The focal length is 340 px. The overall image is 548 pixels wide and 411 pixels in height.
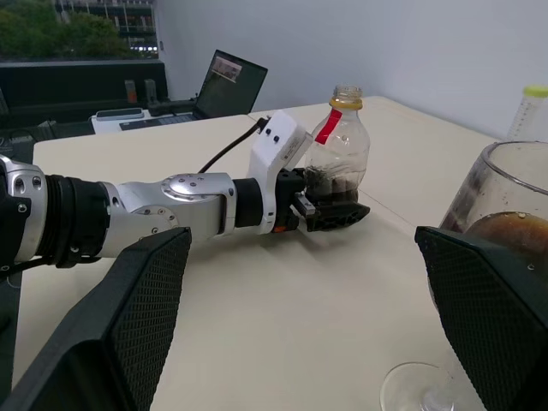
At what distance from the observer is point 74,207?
231 mm

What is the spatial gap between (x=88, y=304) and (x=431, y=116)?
827 millimetres

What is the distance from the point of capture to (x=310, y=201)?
1.147 ft

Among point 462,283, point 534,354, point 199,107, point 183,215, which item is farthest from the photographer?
point 199,107

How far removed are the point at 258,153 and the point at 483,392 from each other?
0.852 ft

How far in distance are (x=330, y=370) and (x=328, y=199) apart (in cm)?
16.6

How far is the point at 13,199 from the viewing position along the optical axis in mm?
205

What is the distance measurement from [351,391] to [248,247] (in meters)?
0.170

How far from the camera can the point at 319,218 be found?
1.132 feet

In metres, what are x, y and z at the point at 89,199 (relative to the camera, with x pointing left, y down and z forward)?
(0.129, -0.004, 0.239)

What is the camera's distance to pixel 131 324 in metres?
0.063

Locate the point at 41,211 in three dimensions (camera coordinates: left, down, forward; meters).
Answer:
(0.149, 0.004, 0.217)

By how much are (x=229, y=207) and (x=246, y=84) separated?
2.363 feet

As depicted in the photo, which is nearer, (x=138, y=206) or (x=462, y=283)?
(x=462, y=283)

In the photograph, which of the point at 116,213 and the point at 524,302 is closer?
the point at 524,302

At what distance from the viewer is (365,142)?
33.5 cm

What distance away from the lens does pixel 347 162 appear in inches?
13.16

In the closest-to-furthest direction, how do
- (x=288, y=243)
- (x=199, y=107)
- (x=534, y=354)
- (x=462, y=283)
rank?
(x=534, y=354), (x=462, y=283), (x=288, y=243), (x=199, y=107)

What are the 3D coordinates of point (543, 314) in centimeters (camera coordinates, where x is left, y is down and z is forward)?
(-4.8, 1.9, 5.9)

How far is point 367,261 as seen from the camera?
1.137 ft

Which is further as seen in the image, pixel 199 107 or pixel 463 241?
pixel 199 107

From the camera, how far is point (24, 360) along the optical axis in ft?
0.796
